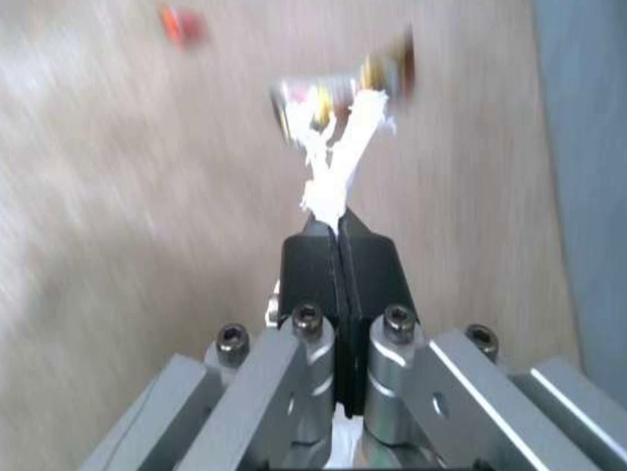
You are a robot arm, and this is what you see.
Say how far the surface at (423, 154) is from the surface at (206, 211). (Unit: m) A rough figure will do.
0.32
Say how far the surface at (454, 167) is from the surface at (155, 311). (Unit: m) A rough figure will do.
0.43
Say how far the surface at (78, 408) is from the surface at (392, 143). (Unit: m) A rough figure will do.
0.48
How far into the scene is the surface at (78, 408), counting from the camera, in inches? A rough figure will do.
16
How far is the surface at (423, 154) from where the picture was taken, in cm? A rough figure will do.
54
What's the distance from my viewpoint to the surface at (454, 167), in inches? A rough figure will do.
21
